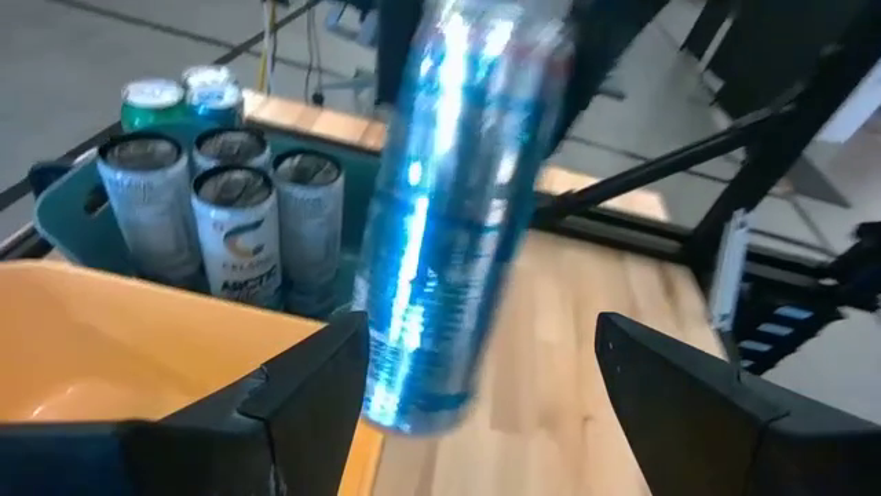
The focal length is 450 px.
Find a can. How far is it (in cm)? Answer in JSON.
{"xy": [461, 205], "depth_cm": 12.4}
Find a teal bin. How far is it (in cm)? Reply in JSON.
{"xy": [68, 205], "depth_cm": 33.9}
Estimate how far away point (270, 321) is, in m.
0.287
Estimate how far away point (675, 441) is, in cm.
7.6
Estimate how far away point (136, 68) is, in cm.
231.8
